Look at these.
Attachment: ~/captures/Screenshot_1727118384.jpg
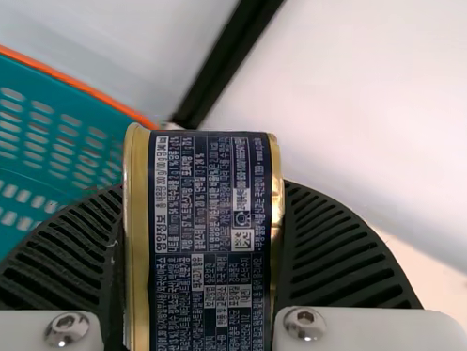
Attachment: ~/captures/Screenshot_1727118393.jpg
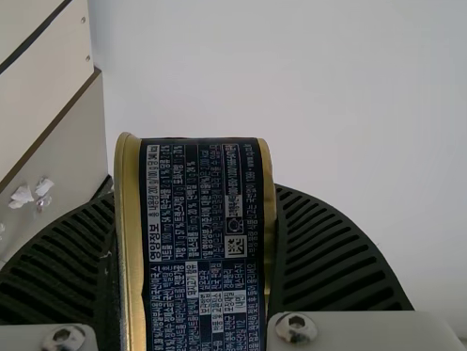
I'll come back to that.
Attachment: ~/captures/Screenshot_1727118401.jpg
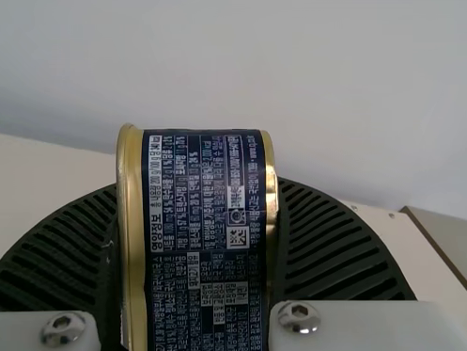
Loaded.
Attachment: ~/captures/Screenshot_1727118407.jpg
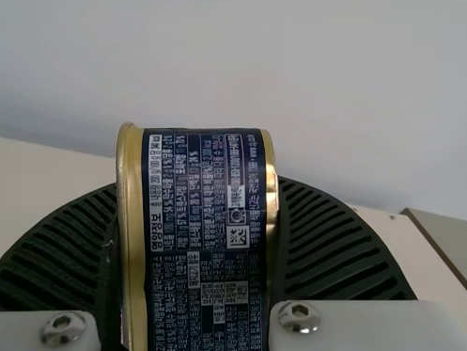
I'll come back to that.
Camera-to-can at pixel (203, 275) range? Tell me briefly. That's 10.9 cm.
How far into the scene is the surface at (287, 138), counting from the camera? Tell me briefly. Estimated at 61.8 cm.
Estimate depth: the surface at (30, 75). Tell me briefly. Approximately 43.4 cm.
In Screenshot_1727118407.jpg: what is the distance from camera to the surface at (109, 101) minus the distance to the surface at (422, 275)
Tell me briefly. I'd say -22.4 cm.
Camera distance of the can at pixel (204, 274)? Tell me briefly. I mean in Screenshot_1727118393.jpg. It's roughly 10.8 cm from the lens.
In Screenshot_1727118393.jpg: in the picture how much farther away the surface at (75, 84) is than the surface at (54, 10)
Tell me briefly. Estimated 24.9 cm.
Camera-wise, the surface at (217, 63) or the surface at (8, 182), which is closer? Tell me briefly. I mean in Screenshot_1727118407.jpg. Going with the surface at (8, 182).
